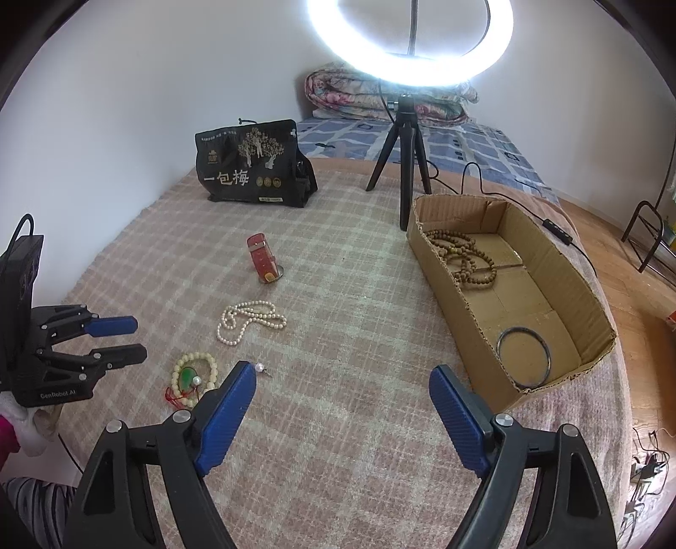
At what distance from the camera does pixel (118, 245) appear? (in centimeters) 40.4 cm.
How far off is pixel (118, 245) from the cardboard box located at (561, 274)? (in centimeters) 77.6 cm.
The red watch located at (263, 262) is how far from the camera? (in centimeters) 27.1 cm.
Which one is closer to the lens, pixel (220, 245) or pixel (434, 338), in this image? Pixel (434, 338).
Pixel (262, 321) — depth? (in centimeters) 26.6 cm.
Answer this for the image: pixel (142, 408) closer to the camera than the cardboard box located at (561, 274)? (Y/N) Y.
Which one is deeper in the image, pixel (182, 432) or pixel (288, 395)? Pixel (288, 395).
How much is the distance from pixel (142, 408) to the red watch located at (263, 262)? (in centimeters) 21.7 cm.
